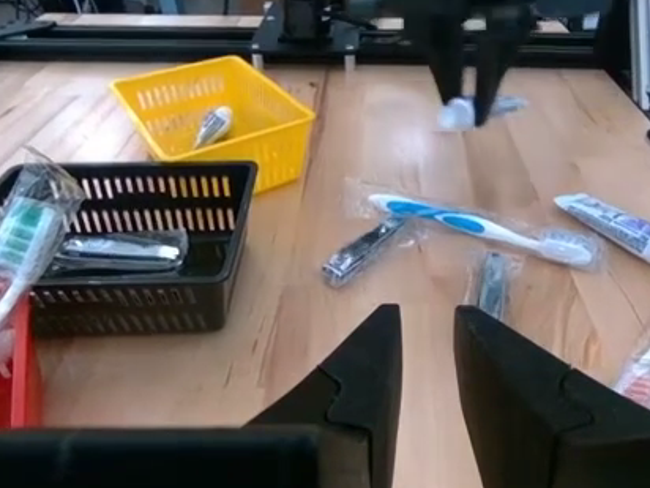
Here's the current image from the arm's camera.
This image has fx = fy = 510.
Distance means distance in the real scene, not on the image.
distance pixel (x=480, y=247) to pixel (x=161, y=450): 32.4 cm.
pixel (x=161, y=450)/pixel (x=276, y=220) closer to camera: Pixel (x=161, y=450).
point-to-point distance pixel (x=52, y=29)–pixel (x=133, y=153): 32.9 cm.
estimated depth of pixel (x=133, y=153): 45.3 cm.
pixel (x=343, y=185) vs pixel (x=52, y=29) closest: Pixel (x=343, y=185).
